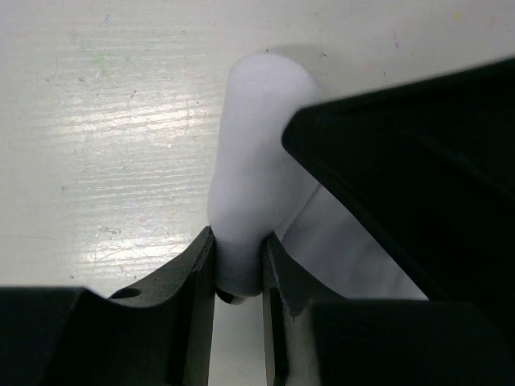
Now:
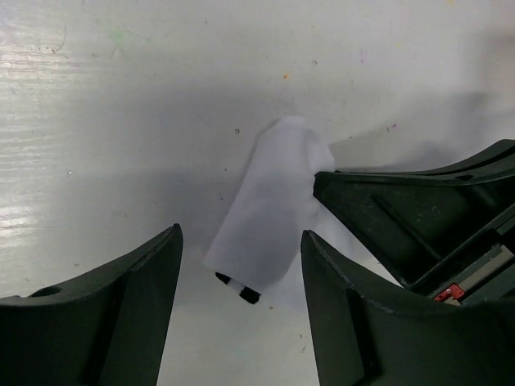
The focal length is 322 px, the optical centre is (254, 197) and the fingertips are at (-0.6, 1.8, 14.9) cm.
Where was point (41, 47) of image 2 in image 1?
[39, 80]
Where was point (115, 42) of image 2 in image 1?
[97, 65]
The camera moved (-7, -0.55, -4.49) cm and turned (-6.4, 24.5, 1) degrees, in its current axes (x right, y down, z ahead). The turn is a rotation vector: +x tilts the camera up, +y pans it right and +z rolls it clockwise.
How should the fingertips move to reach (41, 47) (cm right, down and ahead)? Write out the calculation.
Match in image 1: (39, 80)
Lens distortion: small
Corrected for the turn = (39, 80) rotated by (6.4, -24.5, -1) degrees = (-305, -43)
Disparity in x = -305 - 41 = -346 px
Pixels from centre = -305 - 254 = -559 px
Depth = (focal length * move right - pixels from centre * move ahead) / disparity = (322 * (-7) - (-559) * (-4.49)) / (-346) = (-2254 - 2509.91) / (-346) = -4763.91 / (-346) = 13.8 cm
Right of the camera ~ -9.3 cm
Down from the camera ~ -6.5 cm
From the fingertips = (right, down, depth) - fingertips = (-9.3, -6.5, 13.8) - (-0.6, 1.8, 14.9) = (-8.7, -8.3, -1.1) cm
Would closing now pinch that exact spot? no
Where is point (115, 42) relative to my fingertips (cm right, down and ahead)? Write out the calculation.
Match in image 1: (97, 65)
Lens distortion: small
Corrected for the turn = (97, 65) rotated by (6.4, -24.5, -1) degrees = (-166, -44)
Disparity in x = -166 - 115 = -281 px
Pixels from centre = -166 - 254 = -420 px
Depth = (focal length * move right - pixels from centre * move ahead) / disparity = (322 * (-7) - (-420) * (-4.49)) / (-281) = (-2254 - 1885.8) / (-281) = -4139.8 / (-281) = 14.7 cm
Right of the camera = (x - centre x) * depth / focal length = (115 - 254) * 14.7 / 322 = -6.3 cm
Down from the camera = (y - centre y) * depth / focal length = (42 - 197) * 14.7 / 322 = -7.1 cm
From the fingertips = (right, down, depth) - fingertips = (-6.3, -7.1, 14.7) - (-0.6, 1.8, 14.9) = (-5.7, -8.9, -0.2) cm
Would closing now pinch that exact spot? no
